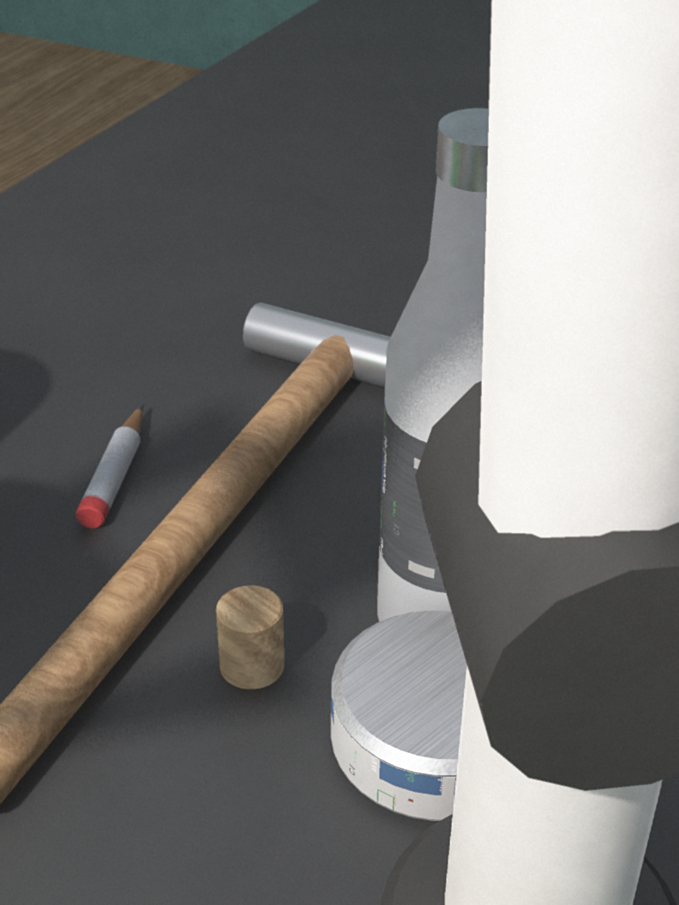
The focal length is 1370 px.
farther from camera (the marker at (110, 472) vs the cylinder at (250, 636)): the marker
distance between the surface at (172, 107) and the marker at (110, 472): 45.4 centimetres
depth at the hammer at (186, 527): 61.5 centimetres
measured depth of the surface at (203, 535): 61.9 centimetres
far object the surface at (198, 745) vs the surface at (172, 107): the surface at (172, 107)
